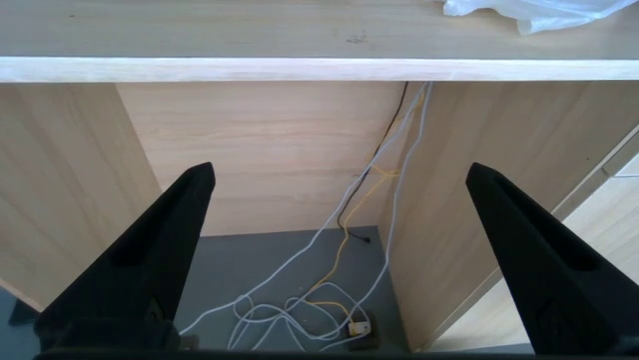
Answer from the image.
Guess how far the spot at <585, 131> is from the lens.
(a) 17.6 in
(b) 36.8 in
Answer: (a) 17.6 in
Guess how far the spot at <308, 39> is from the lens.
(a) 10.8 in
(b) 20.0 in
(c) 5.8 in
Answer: (a) 10.8 in
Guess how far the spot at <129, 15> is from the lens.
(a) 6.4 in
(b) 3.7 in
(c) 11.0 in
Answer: (c) 11.0 in
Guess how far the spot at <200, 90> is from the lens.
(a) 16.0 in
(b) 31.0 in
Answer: (b) 31.0 in
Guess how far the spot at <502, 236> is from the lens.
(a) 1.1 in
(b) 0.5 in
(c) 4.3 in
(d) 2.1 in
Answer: (c) 4.3 in
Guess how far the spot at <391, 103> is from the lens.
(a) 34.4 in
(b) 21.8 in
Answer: (a) 34.4 in
